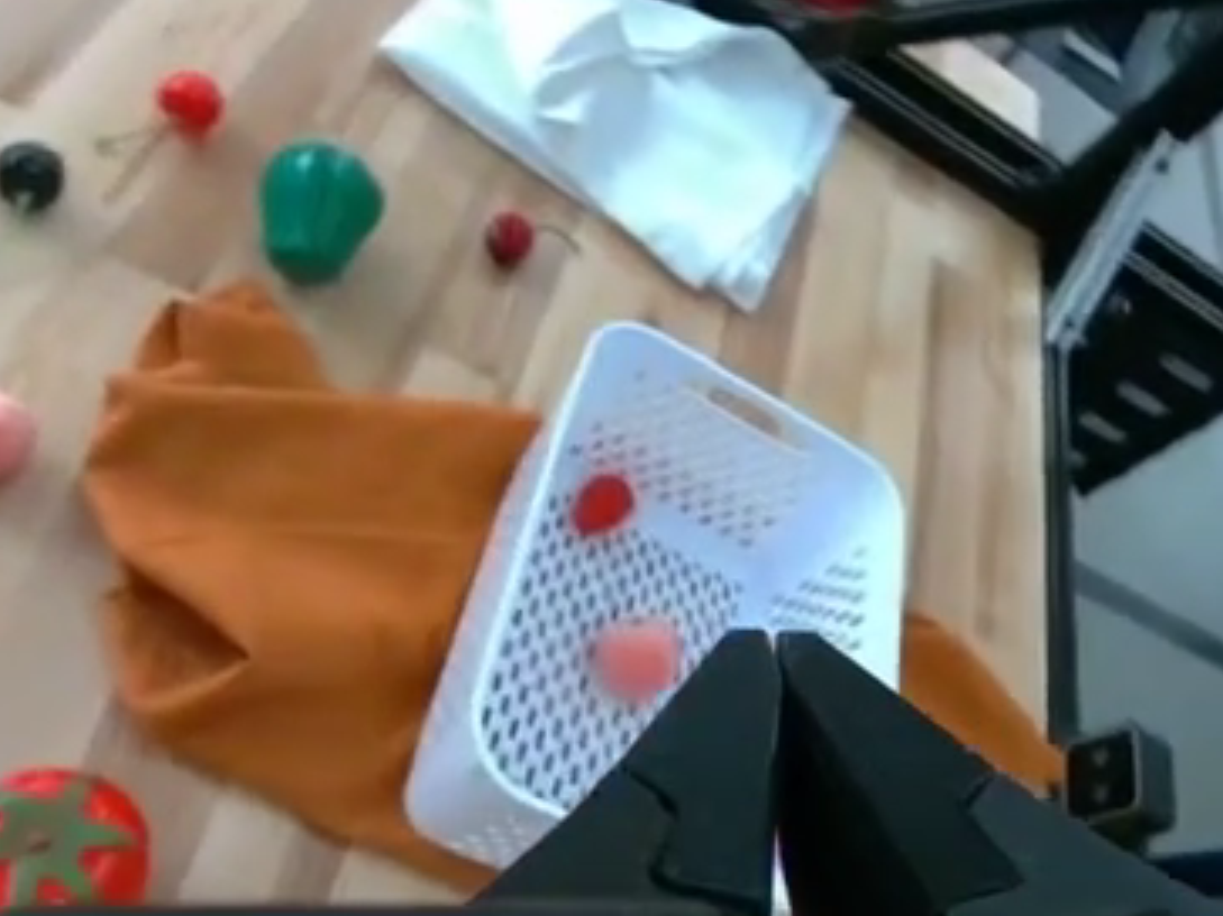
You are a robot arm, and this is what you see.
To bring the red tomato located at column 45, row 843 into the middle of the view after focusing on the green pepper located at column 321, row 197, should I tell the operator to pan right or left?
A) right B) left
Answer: B)
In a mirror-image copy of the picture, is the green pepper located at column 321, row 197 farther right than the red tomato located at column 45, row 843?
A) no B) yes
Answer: A)
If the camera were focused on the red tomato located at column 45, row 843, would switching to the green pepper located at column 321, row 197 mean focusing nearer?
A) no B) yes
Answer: A)
